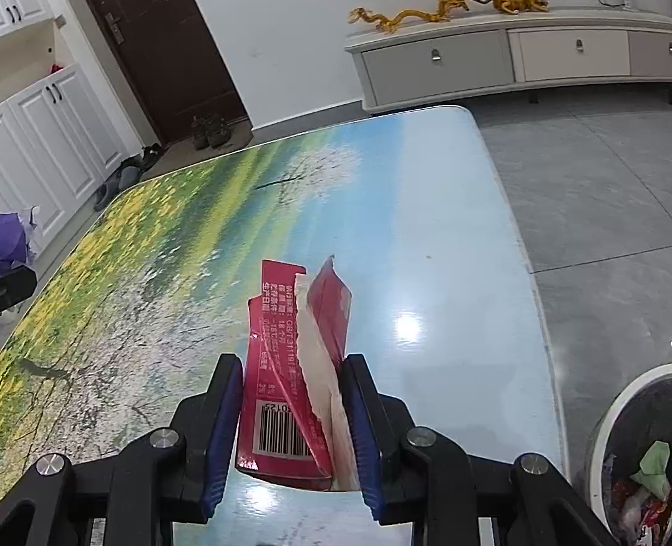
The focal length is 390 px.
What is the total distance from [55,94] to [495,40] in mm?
2393

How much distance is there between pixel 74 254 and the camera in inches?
19.24

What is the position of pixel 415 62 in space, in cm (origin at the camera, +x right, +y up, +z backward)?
(32.1, 78.6, -127.8)

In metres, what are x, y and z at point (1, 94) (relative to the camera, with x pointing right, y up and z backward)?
(-1.977, 1.097, -1.462)

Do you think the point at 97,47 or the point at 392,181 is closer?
the point at 392,181

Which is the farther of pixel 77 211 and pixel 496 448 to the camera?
pixel 77 211

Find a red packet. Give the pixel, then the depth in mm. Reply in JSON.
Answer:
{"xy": [291, 384], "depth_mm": 105}

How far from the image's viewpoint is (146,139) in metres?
2.380

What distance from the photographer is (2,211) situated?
137.1 centimetres

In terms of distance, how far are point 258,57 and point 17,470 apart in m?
1.817

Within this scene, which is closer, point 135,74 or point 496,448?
point 496,448

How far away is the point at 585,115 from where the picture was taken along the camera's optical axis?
4.083 ft

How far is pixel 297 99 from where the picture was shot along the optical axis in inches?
68.07

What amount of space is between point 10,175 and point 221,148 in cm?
121.4

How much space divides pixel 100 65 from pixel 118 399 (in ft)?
8.616

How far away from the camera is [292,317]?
0.117 meters

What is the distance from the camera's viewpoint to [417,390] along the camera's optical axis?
7.77 inches

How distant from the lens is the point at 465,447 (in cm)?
16.6
